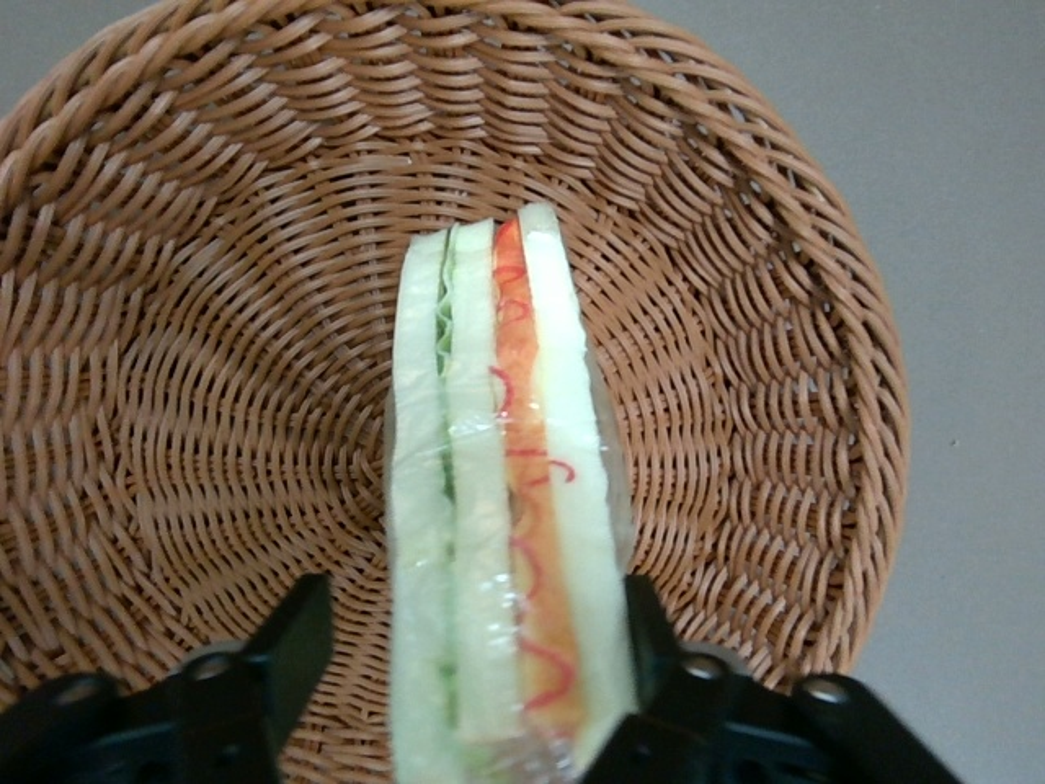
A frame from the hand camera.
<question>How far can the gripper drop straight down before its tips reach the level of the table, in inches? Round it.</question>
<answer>3</answer>
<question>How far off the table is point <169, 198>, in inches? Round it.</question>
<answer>1</answer>
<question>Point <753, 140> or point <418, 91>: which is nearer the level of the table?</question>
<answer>point <418, 91></answer>
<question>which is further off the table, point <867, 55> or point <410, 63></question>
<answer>point <410, 63></answer>
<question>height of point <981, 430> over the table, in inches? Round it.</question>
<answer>0</answer>
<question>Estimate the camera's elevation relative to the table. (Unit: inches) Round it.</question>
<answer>9</answer>
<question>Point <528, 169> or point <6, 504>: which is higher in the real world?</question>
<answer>point <6, 504></answer>
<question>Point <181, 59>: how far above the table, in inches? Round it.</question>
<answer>2</answer>
